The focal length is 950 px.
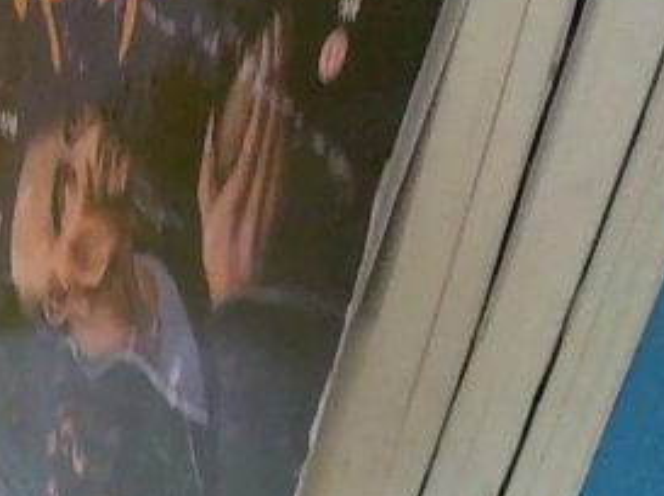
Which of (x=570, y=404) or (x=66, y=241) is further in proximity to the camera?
(x=66, y=241)

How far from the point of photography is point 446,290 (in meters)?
0.109

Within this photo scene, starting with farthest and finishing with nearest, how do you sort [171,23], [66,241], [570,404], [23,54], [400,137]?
[23,54], [66,241], [171,23], [570,404], [400,137]

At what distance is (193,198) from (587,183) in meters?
0.053

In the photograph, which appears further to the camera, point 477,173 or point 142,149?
point 142,149

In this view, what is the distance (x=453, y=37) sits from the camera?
4.03 inches

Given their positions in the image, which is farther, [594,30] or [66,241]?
[66,241]

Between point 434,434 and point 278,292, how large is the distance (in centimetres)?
2.5

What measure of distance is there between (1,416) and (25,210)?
4.3cm

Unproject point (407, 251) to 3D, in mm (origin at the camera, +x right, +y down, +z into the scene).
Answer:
(8, 0, 105)

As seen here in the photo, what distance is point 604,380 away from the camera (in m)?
0.128

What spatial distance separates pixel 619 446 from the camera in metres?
0.129

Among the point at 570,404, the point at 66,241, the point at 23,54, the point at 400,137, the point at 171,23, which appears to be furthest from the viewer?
the point at 23,54

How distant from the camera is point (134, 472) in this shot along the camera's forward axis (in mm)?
139

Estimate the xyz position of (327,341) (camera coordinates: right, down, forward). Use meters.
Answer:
(-0.001, 0.010, 0.106)

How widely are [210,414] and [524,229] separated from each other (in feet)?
0.152

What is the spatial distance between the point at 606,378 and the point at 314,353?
43 mm

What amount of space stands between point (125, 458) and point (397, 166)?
0.069 meters

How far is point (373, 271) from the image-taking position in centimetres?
10.7

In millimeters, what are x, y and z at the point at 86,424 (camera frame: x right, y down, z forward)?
(-41, 29, 155)

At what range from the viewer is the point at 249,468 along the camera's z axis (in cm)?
11.5

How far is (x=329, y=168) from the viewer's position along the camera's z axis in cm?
11.0

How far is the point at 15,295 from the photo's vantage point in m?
0.189
